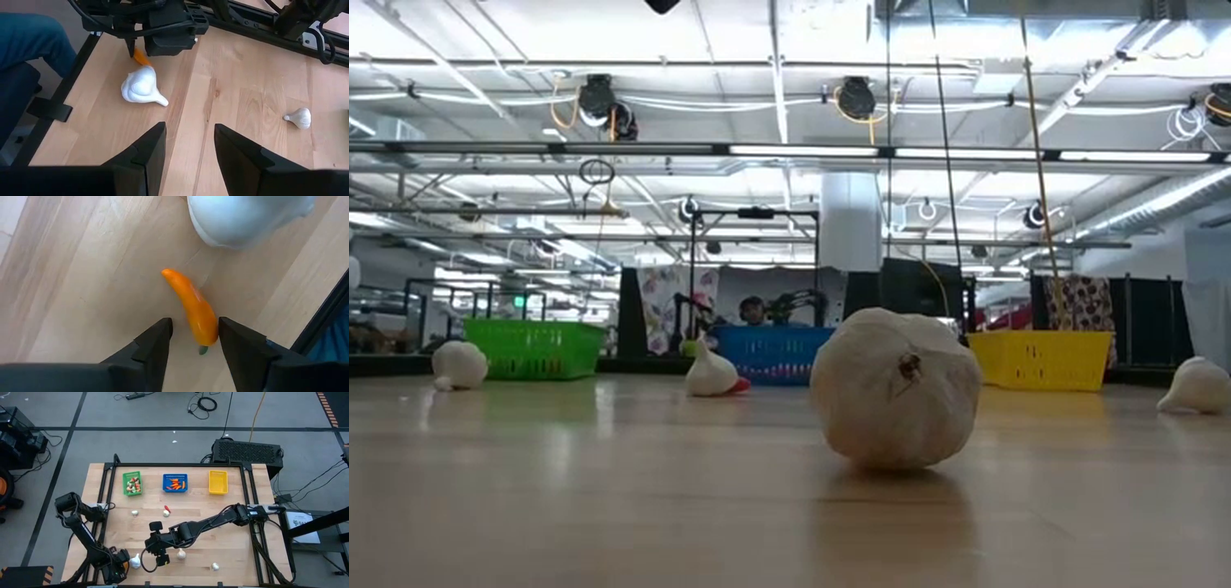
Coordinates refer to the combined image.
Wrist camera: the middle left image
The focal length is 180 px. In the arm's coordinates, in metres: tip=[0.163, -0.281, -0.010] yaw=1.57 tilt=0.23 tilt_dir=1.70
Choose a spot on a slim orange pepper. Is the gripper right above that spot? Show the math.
Slim orange pepper: pixel (190, 307)
Going straight down, the gripper lands at: (192, 326)
Offset right in the picture ≈ -0.004 m
Offset up in the picture ≈ 0.016 m
Picture right, in the arm's axes = (cos(yaw), sin(yaw)) = (cos(1.57), sin(1.57)) = (0.001, 1.000)
Picture up, in the arm's axes = (-sin(yaw), cos(yaw)) = (-1.000, 0.001)
Move = offset right × picture right + offset up × picture up = -0.004 × (0.001, 1.000) + 0.016 × (-1.000, 0.001) = (-0.016, -0.004) m
Goal = tip + move = (0.163, -0.281) + (-0.016, -0.004) = (0.147, -0.285) m
Distance to move = √((-0.016)² + (-0.004)²) = 0.016 m
Lined up (within 0.02 m)? 0.016 < 0.02, so yes
